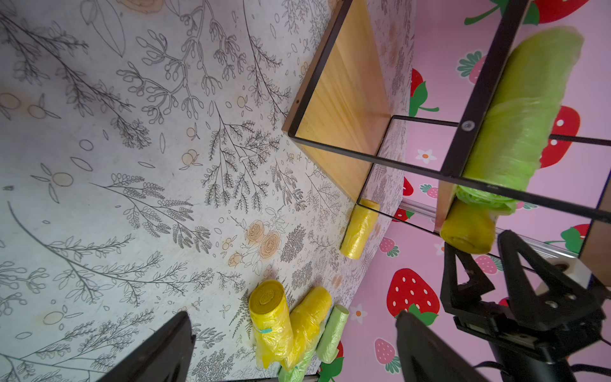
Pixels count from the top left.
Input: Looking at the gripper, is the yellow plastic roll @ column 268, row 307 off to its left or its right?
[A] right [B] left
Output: B
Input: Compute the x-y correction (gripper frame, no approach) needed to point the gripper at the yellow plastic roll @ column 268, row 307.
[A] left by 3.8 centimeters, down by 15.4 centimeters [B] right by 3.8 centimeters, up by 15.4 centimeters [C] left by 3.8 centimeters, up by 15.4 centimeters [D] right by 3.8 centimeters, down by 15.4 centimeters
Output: A
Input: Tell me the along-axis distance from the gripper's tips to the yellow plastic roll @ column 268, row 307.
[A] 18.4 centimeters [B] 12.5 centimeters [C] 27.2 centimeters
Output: B
